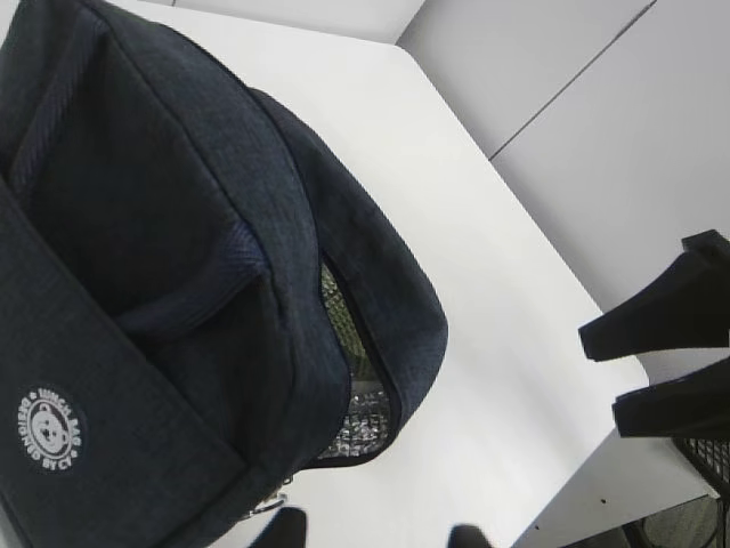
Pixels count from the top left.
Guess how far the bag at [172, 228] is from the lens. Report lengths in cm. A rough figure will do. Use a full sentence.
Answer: The depth of the bag at [172, 228] is 21 cm.
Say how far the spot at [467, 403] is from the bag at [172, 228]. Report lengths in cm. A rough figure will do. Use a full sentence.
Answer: The 3D distance between the spot at [467, 403] and the bag at [172, 228] comes to 34 cm.
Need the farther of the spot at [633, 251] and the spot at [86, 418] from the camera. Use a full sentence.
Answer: Comparing the spot at [633, 251] with the spot at [86, 418], the object at greater depth is the spot at [633, 251].
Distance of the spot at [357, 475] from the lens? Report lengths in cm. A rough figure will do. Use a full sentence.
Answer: The distance between the camera and the spot at [357, 475] comes out to 38 cm.
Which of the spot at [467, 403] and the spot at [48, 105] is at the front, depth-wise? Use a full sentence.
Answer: Between the spot at [48, 105] and the spot at [467, 403], the nearer to the camera turns out to be the spot at [48, 105].
